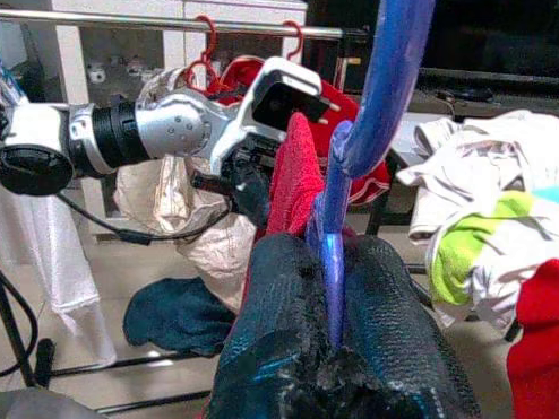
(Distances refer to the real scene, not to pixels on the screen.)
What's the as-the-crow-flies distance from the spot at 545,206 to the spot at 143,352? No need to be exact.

109 centimetres

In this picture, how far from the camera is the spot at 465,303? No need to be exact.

64 centimetres

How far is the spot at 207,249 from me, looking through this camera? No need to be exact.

91 centimetres

